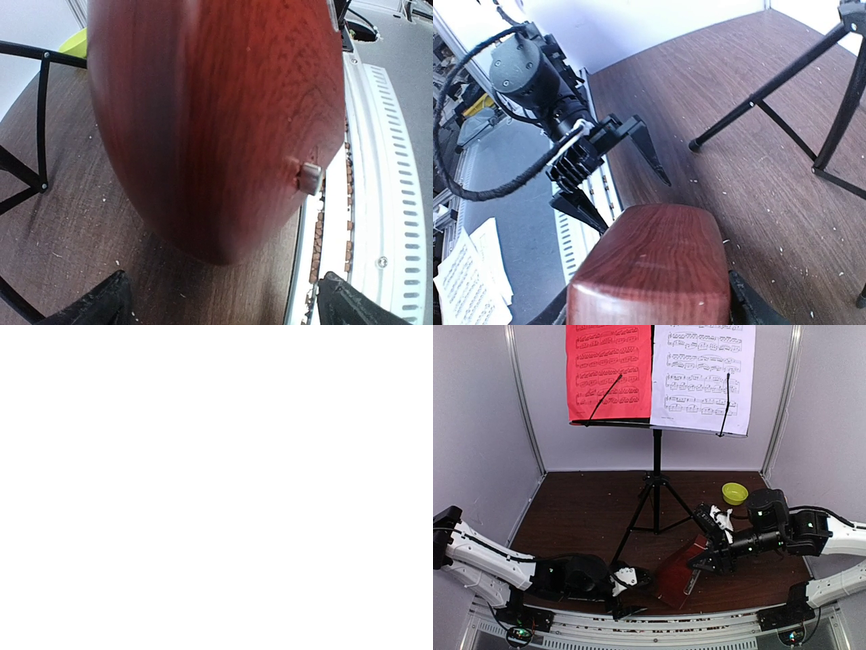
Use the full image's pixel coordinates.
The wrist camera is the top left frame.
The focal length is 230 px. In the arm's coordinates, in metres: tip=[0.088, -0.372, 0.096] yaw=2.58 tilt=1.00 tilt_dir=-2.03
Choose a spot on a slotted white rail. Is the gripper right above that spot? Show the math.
Slotted white rail: pixel (398, 203)
Spot straight below the gripper: (240, 292)
Gap right in the image ≈ 0.157 m
Gap up in the image ≈ 0.060 m
Image right, in the arm's axes = (cos(yaw), sin(yaw)) = (cos(2.58), sin(2.58)) = (-0.846, 0.533)
Image up, in the arm's axes = (-sin(yaw), cos(yaw)) = (-0.533, -0.846)
Move = gap right × image right + gap up × image up = 0.157 × (-0.846, 0.533) + 0.060 × (-0.533, -0.846) = (-0.165, 0.033) m
Target = tip + move = (0.088, -0.372) + (-0.165, 0.033) = (-0.077, -0.339) m
Distance to move = √((-0.165)² + 0.033²) = 0.168 m
Lined up (within 0.02 m)? 0.168 ≥ 0.02, so no
